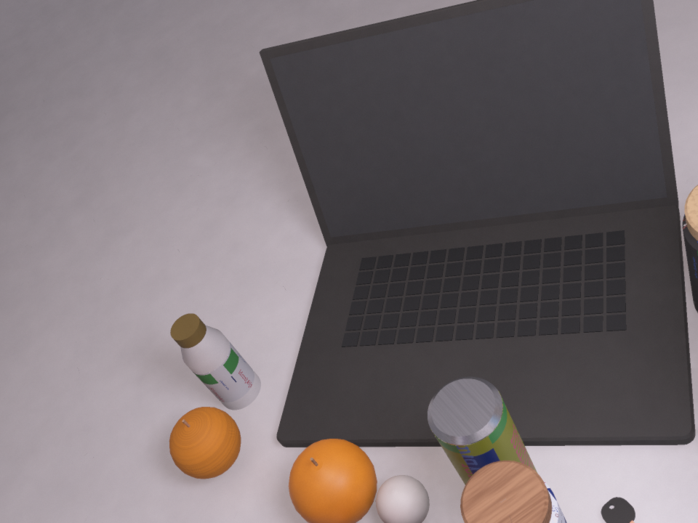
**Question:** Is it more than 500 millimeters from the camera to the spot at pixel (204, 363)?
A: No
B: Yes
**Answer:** B

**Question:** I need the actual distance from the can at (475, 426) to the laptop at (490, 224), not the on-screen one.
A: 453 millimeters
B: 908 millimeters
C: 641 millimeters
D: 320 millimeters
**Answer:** D

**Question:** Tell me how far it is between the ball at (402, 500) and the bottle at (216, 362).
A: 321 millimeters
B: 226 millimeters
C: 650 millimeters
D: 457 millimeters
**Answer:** B

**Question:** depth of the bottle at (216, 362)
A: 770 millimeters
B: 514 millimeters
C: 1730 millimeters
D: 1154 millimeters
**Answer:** A

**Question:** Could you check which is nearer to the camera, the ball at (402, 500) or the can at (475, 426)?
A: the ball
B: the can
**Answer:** B

